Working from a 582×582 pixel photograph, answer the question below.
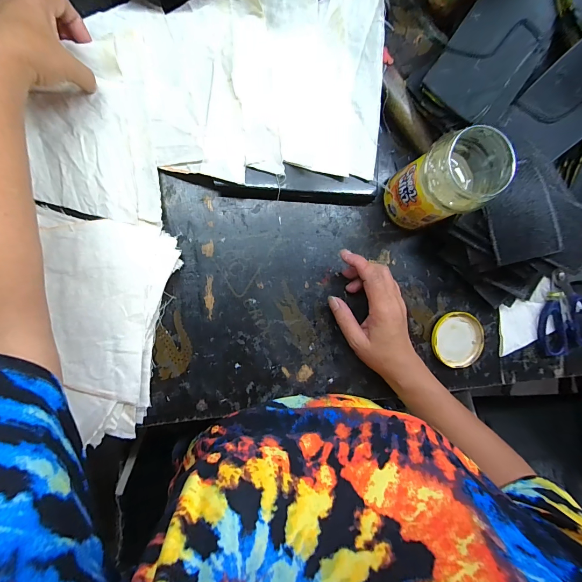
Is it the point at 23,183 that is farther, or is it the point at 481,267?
the point at 481,267

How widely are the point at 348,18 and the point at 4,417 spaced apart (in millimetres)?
476

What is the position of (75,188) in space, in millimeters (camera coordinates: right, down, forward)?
(-242, -115, 344)

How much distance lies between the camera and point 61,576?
139 mm

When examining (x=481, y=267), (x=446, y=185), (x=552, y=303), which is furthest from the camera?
(x=552, y=303)

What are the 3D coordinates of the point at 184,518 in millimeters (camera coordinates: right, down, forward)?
(-67, 143, 194)

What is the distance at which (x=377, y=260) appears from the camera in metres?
0.402

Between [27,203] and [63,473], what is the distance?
0.626 feet

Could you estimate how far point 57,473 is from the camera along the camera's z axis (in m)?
0.163

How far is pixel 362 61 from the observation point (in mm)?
361

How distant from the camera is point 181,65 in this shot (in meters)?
0.350

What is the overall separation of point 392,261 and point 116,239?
1.092 feet

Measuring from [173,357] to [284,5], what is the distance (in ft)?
1.385

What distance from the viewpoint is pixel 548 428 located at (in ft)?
2.471

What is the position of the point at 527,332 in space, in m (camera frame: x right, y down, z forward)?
(0.331, 0.058, 0.431)

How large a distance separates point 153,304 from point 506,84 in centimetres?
46.2

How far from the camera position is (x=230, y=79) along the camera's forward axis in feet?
1.112

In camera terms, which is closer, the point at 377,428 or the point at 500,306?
the point at 377,428

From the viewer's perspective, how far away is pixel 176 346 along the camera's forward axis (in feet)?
1.191

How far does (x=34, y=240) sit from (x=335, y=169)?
0.980 feet

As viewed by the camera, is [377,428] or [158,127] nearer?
[377,428]

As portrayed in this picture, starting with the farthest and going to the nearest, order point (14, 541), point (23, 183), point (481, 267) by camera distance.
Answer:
point (481, 267) > point (23, 183) > point (14, 541)

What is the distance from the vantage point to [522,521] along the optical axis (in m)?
0.220
